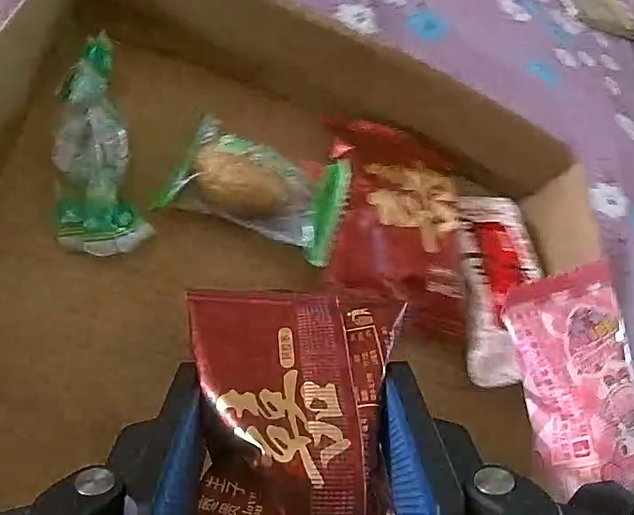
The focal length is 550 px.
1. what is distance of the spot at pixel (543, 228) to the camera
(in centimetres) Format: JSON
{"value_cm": 20.3}
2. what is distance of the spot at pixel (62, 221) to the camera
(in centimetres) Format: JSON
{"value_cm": 13.0}
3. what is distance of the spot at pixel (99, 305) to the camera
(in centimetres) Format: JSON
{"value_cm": 12.9}
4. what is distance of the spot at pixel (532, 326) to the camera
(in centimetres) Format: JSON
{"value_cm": 15.6}
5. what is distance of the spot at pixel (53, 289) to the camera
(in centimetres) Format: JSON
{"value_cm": 12.5}
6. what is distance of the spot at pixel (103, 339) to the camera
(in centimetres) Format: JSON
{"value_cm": 12.6}
